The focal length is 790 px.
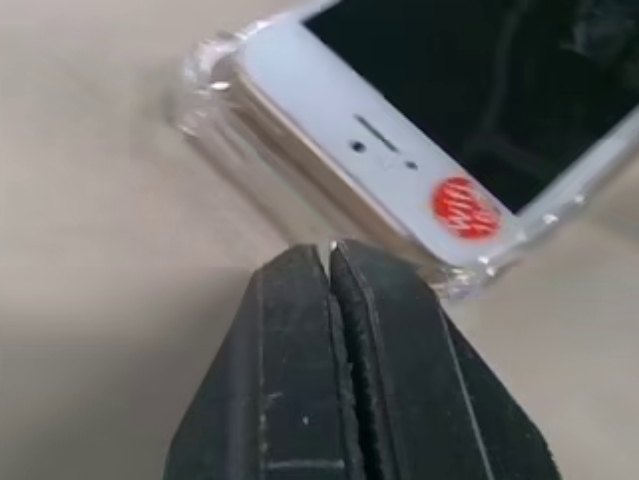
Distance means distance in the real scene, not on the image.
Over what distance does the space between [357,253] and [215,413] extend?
0.032 m

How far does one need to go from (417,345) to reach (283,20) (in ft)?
0.247

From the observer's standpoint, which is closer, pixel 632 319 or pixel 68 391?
pixel 68 391

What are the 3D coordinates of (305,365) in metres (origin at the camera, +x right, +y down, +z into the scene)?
(-0.001, 0.011, 0.068)

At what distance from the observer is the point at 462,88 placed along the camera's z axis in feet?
0.427

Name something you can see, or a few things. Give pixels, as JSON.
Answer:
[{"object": "clear case", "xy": [217, 86]}]

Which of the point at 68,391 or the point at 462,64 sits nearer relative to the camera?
the point at 68,391

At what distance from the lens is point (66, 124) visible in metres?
0.117

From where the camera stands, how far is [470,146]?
0.125m

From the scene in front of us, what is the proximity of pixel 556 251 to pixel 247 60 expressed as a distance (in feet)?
0.191

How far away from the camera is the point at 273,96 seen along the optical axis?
4.82 inches

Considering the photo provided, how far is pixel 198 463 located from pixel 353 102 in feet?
0.246

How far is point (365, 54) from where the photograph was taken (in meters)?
0.129

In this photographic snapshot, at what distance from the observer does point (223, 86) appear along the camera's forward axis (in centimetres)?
12.5

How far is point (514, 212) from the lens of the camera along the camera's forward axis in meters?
0.122

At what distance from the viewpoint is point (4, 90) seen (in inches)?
4.62

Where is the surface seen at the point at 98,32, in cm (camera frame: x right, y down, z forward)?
(-3.7, -3.5, 12.8)
